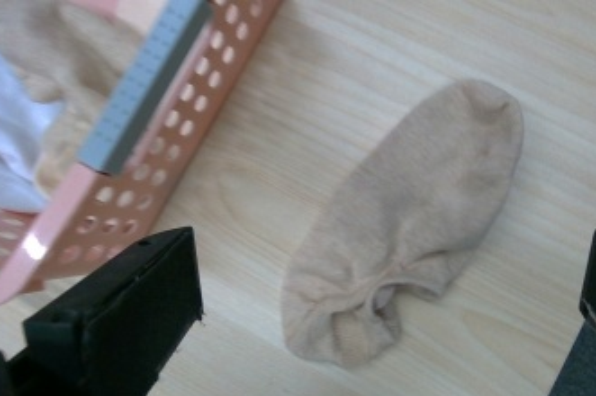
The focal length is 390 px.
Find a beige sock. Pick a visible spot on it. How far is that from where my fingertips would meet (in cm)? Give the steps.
Where the fingertips would meet: at (385, 238), depth ≈ 11.2 cm
Beige sock: at (409, 220), depth ≈ 21.6 cm
Ahead = object depth - fingertip depth = 21.6 - 11.2 = 10.4 cm
Right of the fingertips ≈ 2.2 cm
Down from the fingertips ≈ -0.4 cm
Distance = √(ahead² + right² + down²) = √(10.4² + 2.2² + (-0.4)²) = 10.6 cm
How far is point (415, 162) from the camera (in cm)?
21.7
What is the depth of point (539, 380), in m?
0.203
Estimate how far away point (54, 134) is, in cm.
21.4
